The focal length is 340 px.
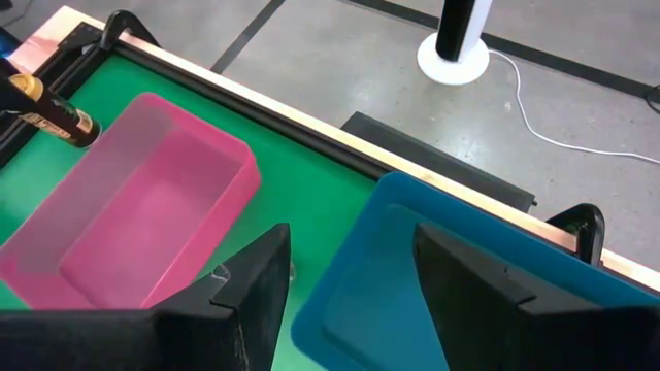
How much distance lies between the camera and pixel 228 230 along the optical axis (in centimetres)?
40.1

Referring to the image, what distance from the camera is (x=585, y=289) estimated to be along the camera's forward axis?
30.3 cm

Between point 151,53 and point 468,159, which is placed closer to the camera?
point 151,53

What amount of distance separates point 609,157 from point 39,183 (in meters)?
1.649

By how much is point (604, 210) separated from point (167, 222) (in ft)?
4.574

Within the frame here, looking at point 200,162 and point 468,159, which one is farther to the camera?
point 468,159

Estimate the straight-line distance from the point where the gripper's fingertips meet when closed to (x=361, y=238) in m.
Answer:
0.251

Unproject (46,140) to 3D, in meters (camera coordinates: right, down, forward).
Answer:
(-0.425, -0.066, 0.503)

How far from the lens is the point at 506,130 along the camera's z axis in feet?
4.390

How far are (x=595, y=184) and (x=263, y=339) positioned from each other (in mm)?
1502

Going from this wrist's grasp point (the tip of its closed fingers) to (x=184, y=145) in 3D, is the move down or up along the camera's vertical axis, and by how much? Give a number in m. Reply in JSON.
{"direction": "up", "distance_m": 0.071}

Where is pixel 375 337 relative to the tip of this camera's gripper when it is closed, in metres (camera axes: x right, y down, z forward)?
(0.038, 0.136, 0.228)

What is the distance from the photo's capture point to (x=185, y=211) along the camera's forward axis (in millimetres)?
420

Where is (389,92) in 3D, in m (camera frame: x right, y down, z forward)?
(0.270, -0.405, 1.482)

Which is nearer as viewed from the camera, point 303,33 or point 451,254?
point 451,254

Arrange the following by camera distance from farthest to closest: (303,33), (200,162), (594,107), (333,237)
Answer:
(303,33) > (594,107) > (200,162) > (333,237)

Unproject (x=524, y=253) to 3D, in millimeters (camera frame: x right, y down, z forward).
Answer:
(184, 64, 312)

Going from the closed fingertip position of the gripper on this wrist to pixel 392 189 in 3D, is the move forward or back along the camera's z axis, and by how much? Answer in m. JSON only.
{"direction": "forward", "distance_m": 0.241}

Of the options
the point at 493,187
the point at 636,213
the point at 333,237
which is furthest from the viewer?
the point at 636,213

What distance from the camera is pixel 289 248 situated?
0.326 feet

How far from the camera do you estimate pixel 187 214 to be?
1.373 ft

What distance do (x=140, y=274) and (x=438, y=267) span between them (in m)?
0.409

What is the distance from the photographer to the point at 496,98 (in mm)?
1399

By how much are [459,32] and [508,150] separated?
49.7 centimetres

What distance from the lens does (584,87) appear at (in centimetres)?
135.9

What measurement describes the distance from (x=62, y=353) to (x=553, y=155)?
152.7 cm

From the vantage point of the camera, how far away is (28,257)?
1.254 feet
